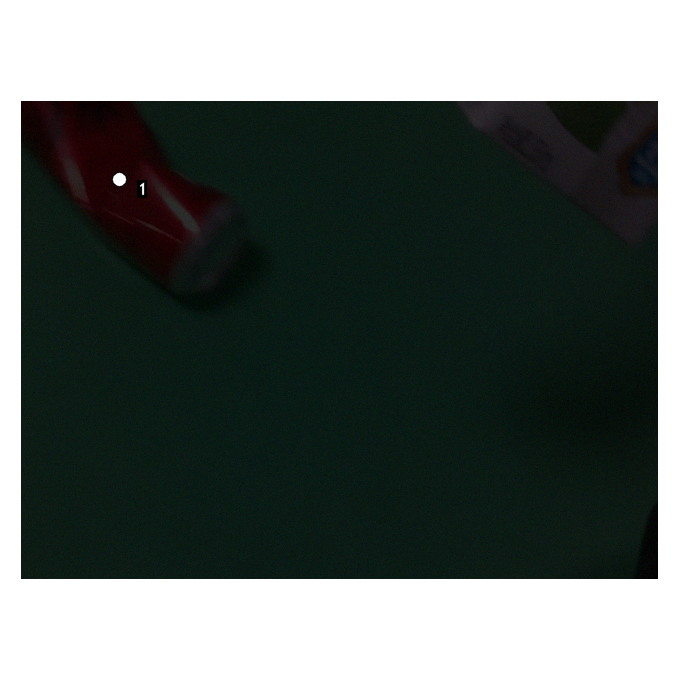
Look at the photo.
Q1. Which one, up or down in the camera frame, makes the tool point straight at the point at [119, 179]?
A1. up

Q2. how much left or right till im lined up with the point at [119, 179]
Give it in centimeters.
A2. 8.3 cm left

